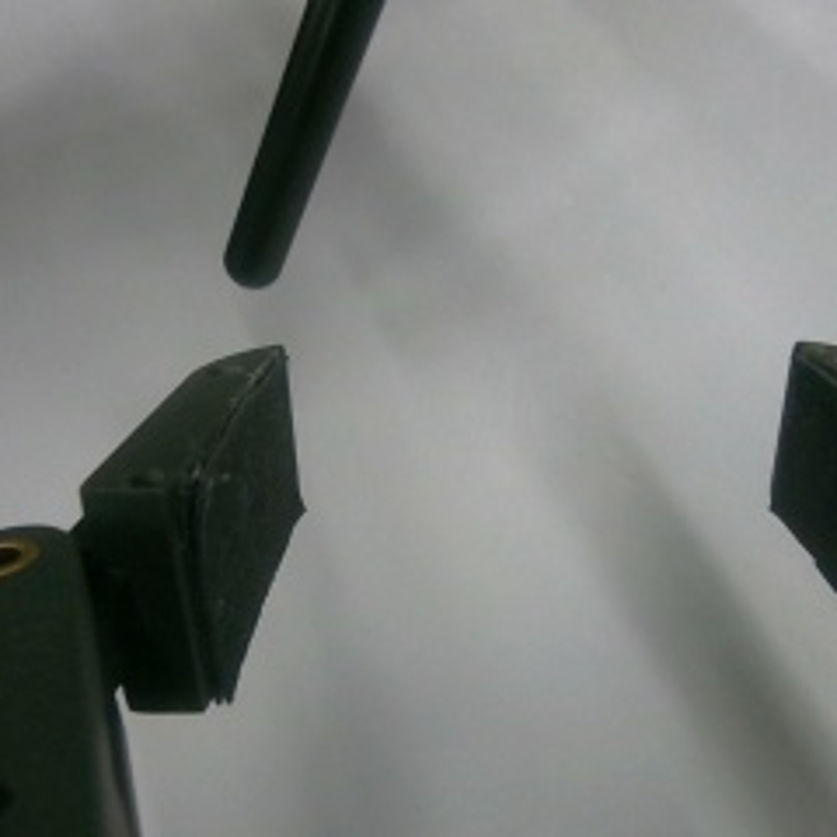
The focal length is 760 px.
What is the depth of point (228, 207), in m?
0.214
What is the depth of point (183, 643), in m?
0.073
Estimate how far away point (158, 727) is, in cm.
15.6
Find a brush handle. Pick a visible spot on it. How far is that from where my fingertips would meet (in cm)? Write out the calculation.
Where the fingertips would meet: at (543, 462), depth ≈ 11.2 cm
Brush handle: at (301, 137), depth ≈ 13.3 cm
Ahead = object depth - fingertip depth = 13.3 - 11.2 = 2.1 cm
Right of the fingertips ≈ -4.1 cm
Down from the fingertips ≈ -5.6 cm
Distance = √(ahead² + right² + down²) = √(2.1² + (-4.1)² + (-5.6)²) = 7.3 cm
